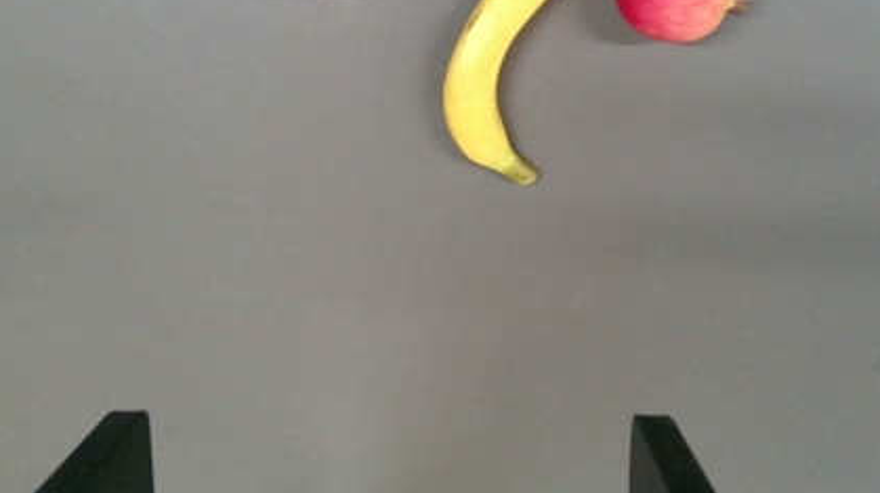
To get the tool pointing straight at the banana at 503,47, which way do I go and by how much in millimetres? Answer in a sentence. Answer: To aim the arm at the banana at 503,47, jog it 53 millimeters to the right and 98 millimeters up.
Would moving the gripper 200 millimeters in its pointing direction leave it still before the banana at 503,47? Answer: Yep
